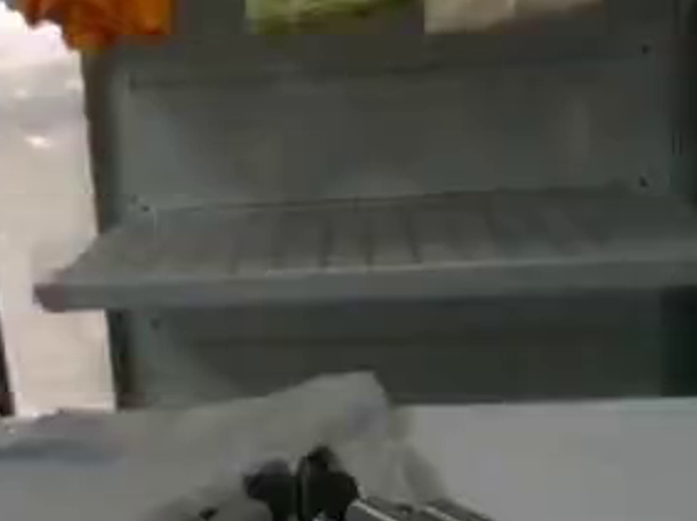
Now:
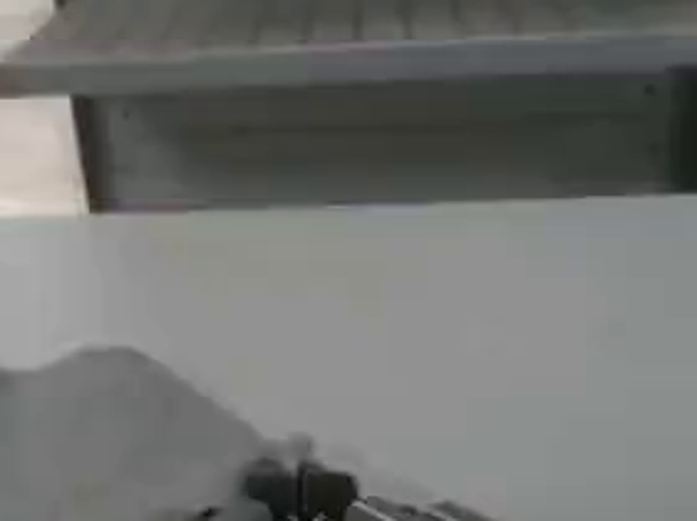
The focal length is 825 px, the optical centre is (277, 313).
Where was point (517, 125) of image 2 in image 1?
[519, 338]
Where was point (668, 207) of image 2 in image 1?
[641, 407]
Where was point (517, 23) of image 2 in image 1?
[512, 249]
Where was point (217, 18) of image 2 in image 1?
[244, 244]
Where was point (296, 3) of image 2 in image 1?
[315, 231]
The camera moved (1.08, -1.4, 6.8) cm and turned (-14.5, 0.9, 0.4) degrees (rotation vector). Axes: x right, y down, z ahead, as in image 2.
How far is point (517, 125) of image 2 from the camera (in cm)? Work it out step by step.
Match in image 1: (519, 338)
Lens distortion: small
Corrected for the turn = (519, 338) rotated by (14.5, -0.9, -0.4) degrees = (510, 125)
Parallax in x = 510 - 517 = -7 px, too small to triangulate
Estimated depth ≈ 123.7 cm
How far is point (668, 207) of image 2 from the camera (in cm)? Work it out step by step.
Match in image 1: (641, 407)
Lens distortion: small
Corrected for the turn = (641, 407) rotated by (14.5, -0.9, -0.4) degrees = (627, 195)
Parallax in x = 627 - 668 = -41 px
Pixels from centre = 627 - 277 = 350 px
Depth = (focal length × move right - pixels from centre × move ahead) / parallax = (825 × 1.08 - 350 × 6.8) / (-41) = (891 - 2380) / (-41) = -1489 / (-41) = 36.3 cm
